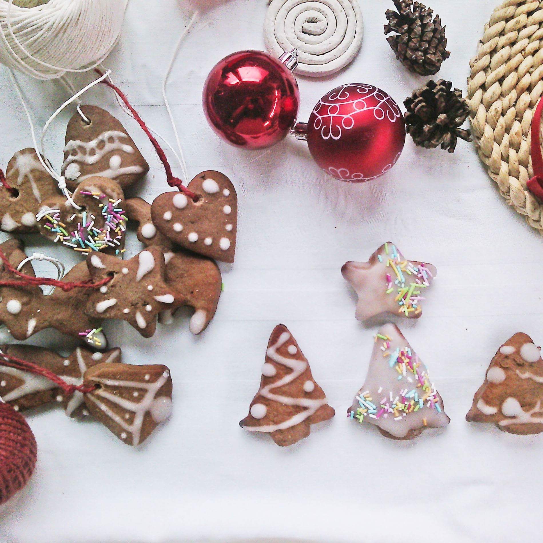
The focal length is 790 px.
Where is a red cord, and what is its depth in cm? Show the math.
Location: (153, 140)
Edges: (96, 68), (191, 198)
Size in the image = sqrt((191 - 96)^2 + (198 - 68)^2) = 161 px
True size: about 9.7 cm
Depth = focal length * true size / size in the image = 790 * 9.7 / 161 = 47.6 cm
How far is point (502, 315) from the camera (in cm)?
49.5
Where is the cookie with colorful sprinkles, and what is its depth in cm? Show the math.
Location: (398, 390)
Edges: (381, 327), (410, 439)
Size in the image = sqrt((410 - 381)^2 + (439 - 327)^2) = 116 px
True size: about 7.0 cm
Depth = focal length * true size / size in the image = 790 * 7.0 / 116 = 47.7 cm
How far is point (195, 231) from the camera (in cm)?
47.7
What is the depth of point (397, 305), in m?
0.484
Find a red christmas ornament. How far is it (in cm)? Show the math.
Location: (354, 132)
Edges: (296, 134), (404, 131)
Size in the image = sqrt((404 - 296)^2 + (134 - 131)^2) = 108 px
True size: about 6.3 cm
Depth = focal length * true size / size in the image = 790 * 6.3 / 108 = 46.1 cm
